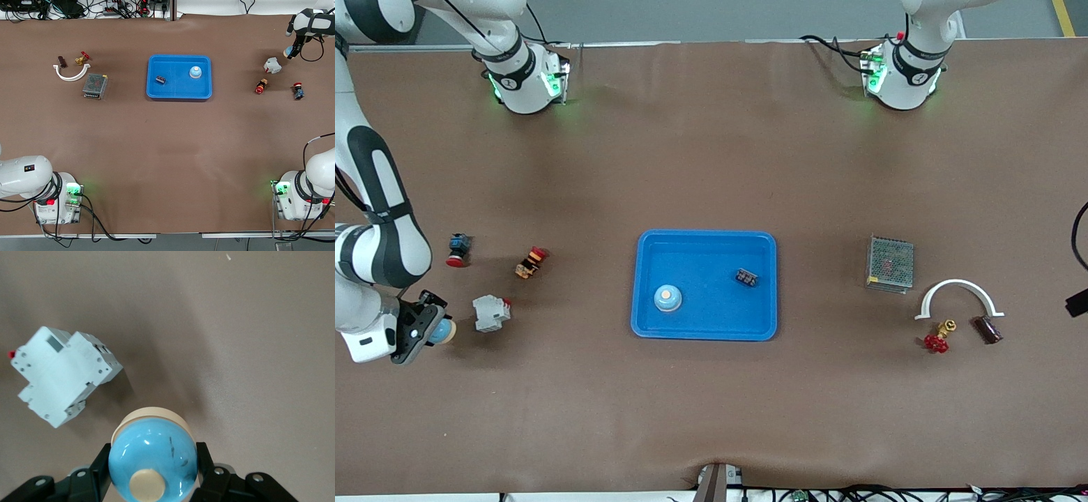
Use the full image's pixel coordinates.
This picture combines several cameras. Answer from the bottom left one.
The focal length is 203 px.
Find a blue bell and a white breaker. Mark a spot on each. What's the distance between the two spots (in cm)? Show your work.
Blue bell: pixel (153, 457), depth ≈ 11.5 cm
White breaker: pixel (64, 375), depth ≈ 16.7 cm
Difference across the image ≈ 9.1 cm
Depth difference = 16.7 - 11.5 = 5.2 cm
Distance = √(difference across the image² + depth difference²) = √(9.1² + 5.2²) = 10.5 cm
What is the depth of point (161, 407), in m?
0.201
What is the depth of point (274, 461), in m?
0.203
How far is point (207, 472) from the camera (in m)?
0.112
